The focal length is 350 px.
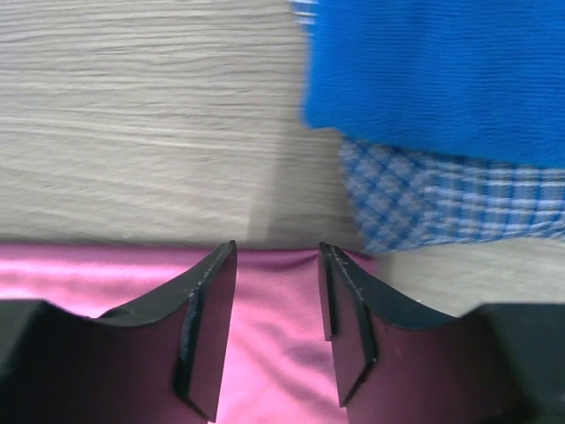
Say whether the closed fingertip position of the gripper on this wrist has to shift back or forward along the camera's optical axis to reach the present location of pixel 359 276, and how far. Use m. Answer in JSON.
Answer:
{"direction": "back", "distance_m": 0.045}

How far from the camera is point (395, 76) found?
0.345 ft

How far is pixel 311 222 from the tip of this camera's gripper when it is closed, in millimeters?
22

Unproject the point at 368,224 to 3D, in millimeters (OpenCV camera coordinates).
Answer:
(31, 5, 127)

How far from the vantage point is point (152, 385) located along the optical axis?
0.06 metres

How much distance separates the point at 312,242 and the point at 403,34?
0.297 ft

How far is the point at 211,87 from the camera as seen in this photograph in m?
0.16

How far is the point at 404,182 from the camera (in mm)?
117

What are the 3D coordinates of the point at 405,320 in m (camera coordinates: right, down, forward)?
(0.024, 0.022, 0.068)

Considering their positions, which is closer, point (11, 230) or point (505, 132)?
point (505, 132)

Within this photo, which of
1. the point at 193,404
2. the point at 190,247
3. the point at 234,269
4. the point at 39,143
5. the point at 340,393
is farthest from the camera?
the point at 39,143

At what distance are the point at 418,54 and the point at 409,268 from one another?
0.09 metres

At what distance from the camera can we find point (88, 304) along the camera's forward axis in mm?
209

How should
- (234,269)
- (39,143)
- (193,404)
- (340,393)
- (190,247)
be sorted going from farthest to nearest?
1. (39,143)
2. (190,247)
3. (234,269)
4. (340,393)
5. (193,404)

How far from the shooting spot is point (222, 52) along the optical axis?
159mm

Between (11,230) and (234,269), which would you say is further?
(11,230)

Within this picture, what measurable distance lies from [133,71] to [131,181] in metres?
0.06

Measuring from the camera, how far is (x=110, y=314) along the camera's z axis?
7.3cm

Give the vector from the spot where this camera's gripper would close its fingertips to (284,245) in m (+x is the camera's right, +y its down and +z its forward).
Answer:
(0.003, -0.002, 0.014)

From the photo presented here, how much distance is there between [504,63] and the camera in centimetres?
9.5

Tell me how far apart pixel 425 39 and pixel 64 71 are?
0.19 m

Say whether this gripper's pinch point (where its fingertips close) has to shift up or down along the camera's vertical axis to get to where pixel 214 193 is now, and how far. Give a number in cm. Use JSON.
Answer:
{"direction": "up", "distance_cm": 2.7}

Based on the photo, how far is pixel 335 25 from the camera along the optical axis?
0.359 feet

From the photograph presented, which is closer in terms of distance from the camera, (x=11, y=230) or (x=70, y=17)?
(x=70, y=17)

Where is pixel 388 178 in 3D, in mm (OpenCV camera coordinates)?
(36, -11, 120)

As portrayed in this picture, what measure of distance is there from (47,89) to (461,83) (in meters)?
0.21
